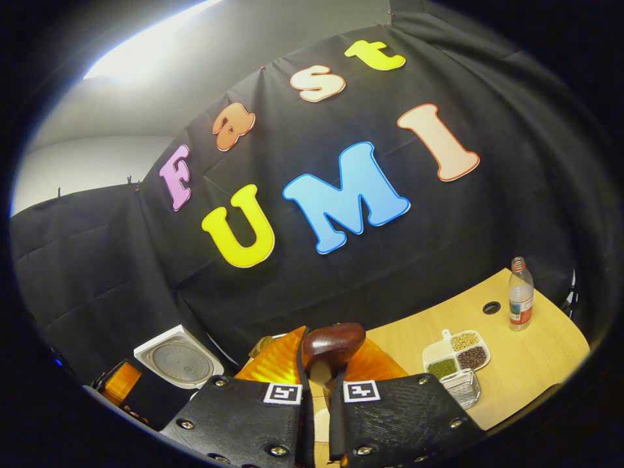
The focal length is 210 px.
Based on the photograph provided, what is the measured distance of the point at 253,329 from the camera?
2.732 ft

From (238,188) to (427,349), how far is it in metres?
0.839

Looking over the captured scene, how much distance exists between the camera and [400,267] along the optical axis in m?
0.606

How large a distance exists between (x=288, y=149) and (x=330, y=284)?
21.12 inches

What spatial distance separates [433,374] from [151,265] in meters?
1.263

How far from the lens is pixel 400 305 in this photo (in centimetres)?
62.8

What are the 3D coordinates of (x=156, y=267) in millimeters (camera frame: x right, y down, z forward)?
(-809, 191, 862)

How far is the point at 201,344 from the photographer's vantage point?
0.423 metres

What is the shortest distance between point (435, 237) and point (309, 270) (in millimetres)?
430

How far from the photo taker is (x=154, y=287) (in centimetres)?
85.5

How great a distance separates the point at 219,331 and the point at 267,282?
46.2 cm

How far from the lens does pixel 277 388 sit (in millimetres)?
62

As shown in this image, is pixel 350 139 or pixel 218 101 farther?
pixel 218 101

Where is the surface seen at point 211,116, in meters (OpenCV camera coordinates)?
(-0.453, -0.595, 0.721)

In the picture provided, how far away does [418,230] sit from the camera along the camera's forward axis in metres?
0.568

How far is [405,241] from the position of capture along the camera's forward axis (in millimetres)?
586

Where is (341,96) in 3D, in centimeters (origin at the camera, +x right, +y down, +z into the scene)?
(9.3, -52.1, 55.4)

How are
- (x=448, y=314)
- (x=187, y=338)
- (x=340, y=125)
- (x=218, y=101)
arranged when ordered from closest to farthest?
(x=187, y=338) < (x=448, y=314) < (x=340, y=125) < (x=218, y=101)

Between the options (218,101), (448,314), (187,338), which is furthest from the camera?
(218,101)

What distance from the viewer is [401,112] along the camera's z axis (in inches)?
19.85

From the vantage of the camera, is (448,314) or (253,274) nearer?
(448,314)

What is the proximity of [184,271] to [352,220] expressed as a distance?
0.814 metres
